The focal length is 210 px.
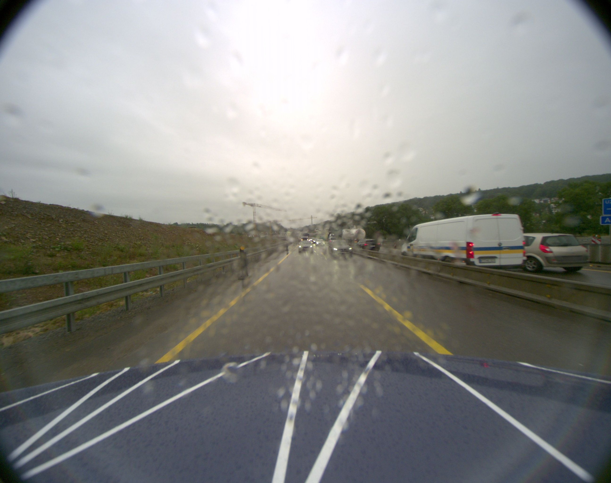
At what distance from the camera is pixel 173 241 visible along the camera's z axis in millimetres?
19711

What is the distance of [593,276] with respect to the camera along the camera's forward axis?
8.03 metres

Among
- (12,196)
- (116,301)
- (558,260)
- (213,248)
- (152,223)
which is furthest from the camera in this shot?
(213,248)

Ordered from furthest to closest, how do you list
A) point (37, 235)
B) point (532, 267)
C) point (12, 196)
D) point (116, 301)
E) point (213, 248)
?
point (213, 248)
point (12, 196)
point (37, 235)
point (532, 267)
point (116, 301)

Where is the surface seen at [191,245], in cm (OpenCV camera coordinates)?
(-1087, 14, 2021)

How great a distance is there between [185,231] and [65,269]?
16.6 metres

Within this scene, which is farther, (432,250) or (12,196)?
(12,196)

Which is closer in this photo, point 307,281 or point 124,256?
point 307,281

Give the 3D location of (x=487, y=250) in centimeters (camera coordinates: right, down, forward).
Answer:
(568, 20, 676)

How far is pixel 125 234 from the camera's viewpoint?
49.7ft

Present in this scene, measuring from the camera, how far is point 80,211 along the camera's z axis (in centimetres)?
1473

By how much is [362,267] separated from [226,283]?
7338mm

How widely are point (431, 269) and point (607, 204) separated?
12.1 meters

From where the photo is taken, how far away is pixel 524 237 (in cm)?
653

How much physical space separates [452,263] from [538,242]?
2.40 m

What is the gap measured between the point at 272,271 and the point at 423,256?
7838mm

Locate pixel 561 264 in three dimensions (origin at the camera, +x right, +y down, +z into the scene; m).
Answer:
(9.19, 0.74, 7.73)

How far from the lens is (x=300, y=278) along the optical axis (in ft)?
31.8

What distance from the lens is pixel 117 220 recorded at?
16.5 metres

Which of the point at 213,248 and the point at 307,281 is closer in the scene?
the point at 307,281

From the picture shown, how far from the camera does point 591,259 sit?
7478mm

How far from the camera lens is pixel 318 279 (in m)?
9.13

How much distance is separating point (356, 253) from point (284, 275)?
41.8 ft
